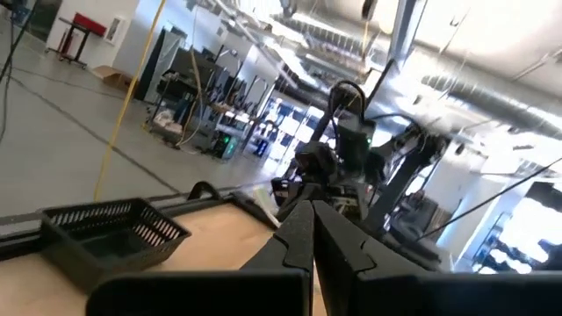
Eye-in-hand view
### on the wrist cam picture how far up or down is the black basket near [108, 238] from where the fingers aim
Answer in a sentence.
Nudge it 0.185 meters down.

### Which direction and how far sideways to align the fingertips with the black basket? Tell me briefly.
0.260 meters to the left.

